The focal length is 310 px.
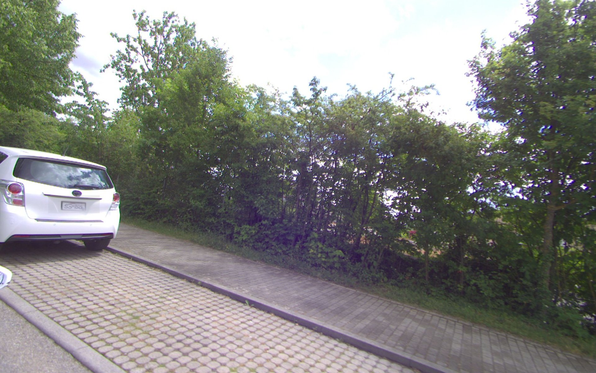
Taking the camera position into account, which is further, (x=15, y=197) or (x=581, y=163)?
(x=581, y=163)

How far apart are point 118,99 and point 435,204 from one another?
3802cm

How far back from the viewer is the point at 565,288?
17.2 ft

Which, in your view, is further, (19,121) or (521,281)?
(19,121)

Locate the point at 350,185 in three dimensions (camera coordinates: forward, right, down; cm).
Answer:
(727, 122, -21)

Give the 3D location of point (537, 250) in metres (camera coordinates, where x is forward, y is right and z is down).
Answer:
(5.90, 4.59, 1.04)

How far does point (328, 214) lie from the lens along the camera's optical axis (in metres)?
8.41

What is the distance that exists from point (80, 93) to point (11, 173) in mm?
9375

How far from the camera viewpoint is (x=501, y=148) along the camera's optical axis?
5.51m

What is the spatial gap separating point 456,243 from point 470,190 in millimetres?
1392

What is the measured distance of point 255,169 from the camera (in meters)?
9.54

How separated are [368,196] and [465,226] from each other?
7.07ft

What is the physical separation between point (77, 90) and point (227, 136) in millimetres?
8155

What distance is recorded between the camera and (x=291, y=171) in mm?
8659

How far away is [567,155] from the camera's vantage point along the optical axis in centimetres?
461

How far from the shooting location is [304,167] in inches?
287

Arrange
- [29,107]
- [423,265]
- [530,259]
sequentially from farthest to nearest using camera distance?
1. [29,107]
2. [423,265]
3. [530,259]

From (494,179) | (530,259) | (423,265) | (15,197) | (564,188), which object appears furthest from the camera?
(423,265)

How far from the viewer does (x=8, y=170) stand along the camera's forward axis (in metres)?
4.43

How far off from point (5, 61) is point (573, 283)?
14476 millimetres

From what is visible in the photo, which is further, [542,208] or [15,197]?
[542,208]

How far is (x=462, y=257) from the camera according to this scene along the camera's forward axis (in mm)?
5972

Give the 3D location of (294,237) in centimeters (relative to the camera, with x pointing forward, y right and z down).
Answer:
(732, -12, 99)
